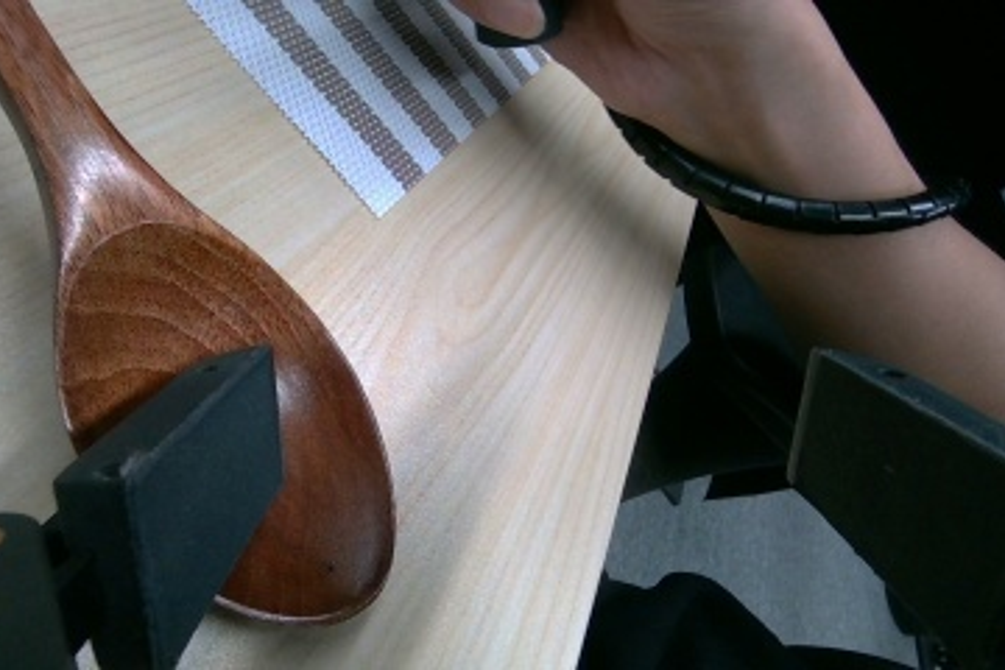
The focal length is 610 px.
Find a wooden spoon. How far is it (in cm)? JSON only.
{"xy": [171, 300], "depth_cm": 8.2}
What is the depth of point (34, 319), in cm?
8.7
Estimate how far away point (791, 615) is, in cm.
150.1
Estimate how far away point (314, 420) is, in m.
0.093
